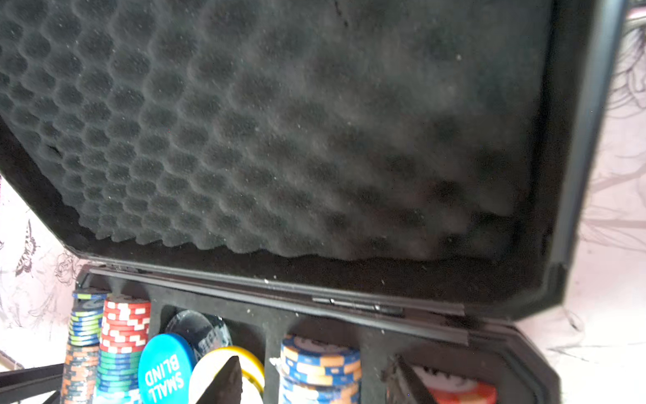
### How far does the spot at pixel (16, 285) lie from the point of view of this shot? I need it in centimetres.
Somewhere near 42.0 centimetres.

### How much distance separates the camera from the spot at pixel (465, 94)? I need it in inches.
About 3.4 inches.

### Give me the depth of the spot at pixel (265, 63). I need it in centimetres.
Estimated at 10.8 centimetres.

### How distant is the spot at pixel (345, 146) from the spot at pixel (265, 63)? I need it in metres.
Roughly 0.042 metres in a straight line.

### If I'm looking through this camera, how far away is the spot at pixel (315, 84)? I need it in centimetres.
The spot at pixel (315, 84) sits about 10.4 centimetres away.

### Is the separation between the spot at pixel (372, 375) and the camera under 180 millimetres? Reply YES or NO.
YES

